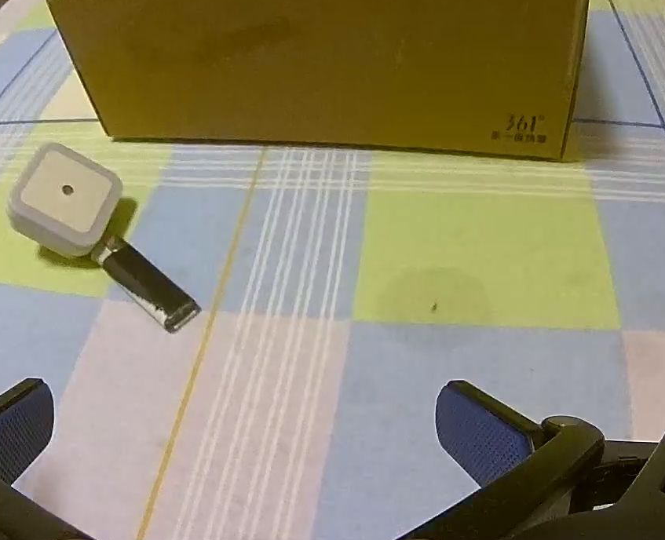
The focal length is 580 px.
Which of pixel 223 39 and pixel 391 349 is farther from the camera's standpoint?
pixel 223 39

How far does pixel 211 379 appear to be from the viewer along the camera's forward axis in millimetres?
291

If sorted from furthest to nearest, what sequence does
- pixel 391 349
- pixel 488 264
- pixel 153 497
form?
1. pixel 488 264
2. pixel 391 349
3. pixel 153 497

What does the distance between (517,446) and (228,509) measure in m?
0.186

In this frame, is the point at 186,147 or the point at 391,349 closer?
the point at 391,349

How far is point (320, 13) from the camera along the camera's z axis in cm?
30.8

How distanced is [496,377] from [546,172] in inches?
6.05

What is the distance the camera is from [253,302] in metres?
0.320

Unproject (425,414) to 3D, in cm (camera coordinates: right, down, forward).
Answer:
(4.5, 6.8, 27.2)

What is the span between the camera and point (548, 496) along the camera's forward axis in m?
0.072

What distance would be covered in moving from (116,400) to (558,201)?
282mm

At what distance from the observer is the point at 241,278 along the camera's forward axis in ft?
1.090

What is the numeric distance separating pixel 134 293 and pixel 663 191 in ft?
1.113

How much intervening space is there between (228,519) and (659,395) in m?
0.218

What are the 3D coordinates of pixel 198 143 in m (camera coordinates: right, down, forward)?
(-0.096, -0.092, 0.412)

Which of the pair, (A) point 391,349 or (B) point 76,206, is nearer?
(A) point 391,349

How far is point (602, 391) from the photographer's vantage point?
268mm

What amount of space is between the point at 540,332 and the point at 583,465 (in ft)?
0.735

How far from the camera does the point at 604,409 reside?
0.262 meters

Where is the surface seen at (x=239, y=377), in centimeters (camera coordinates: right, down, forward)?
(-4.6, 5.4, 29.1)

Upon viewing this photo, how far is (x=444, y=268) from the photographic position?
324 millimetres

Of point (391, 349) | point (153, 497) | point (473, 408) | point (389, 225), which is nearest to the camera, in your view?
point (473, 408)

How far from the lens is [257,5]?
0.309 m
